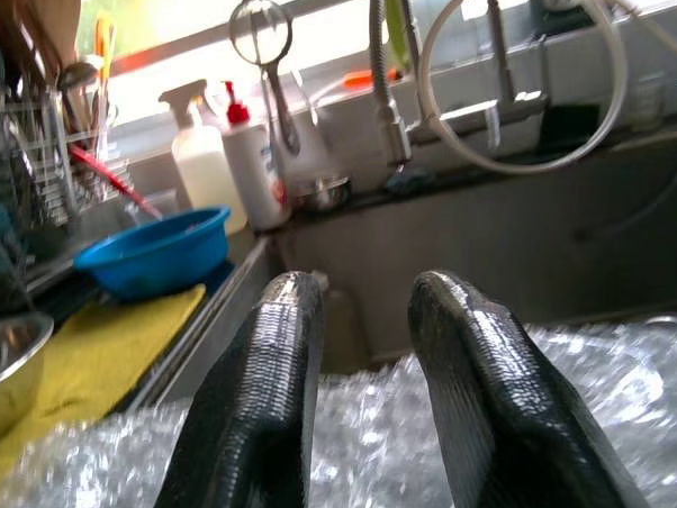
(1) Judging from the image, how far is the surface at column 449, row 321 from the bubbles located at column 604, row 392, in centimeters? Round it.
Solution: 9 centimeters
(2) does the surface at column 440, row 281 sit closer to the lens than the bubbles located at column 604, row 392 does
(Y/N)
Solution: Y
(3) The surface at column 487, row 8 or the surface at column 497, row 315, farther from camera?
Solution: the surface at column 487, row 8
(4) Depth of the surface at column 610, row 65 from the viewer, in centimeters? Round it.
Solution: 54 centimeters
